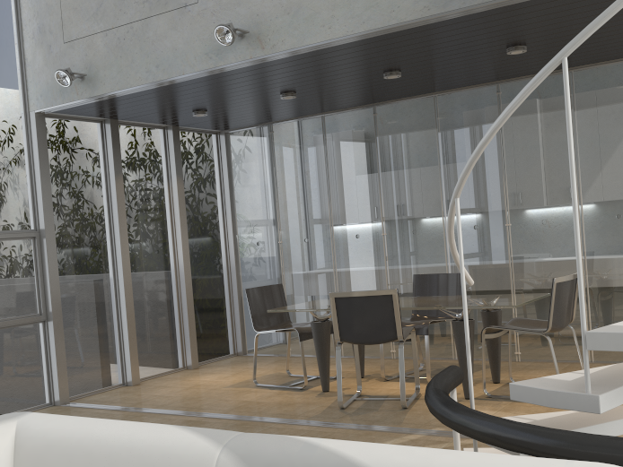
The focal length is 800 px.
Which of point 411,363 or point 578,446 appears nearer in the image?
point 578,446

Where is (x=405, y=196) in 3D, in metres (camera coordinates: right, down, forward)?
(0.97, -0.38, 8.27)

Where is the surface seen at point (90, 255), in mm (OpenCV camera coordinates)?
(-2169, 220, 7746)

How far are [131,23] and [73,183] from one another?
1.88m

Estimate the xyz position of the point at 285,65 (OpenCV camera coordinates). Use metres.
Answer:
(-0.20, -1.29, 6.18)

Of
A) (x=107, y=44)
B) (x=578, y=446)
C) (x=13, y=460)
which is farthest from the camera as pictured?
(x=107, y=44)

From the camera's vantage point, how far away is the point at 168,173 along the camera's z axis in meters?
8.76

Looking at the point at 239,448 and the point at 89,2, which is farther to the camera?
the point at 89,2

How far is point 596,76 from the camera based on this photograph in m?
7.23

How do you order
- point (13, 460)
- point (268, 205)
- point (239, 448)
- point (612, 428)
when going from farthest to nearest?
point (268, 205) > point (13, 460) > point (612, 428) > point (239, 448)

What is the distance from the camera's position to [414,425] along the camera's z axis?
217 inches

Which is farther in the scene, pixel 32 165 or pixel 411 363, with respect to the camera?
pixel 411 363

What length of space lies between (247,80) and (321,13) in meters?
1.26

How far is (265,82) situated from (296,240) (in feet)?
8.59

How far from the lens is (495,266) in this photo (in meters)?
7.77

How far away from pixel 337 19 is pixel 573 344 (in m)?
3.90

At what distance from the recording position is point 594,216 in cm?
729

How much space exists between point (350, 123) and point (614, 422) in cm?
598

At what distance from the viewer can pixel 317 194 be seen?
8864mm

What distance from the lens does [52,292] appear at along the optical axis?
23.6 ft

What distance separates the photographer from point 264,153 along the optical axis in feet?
30.1

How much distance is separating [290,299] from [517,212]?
2.79 metres

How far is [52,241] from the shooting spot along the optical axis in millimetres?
7237
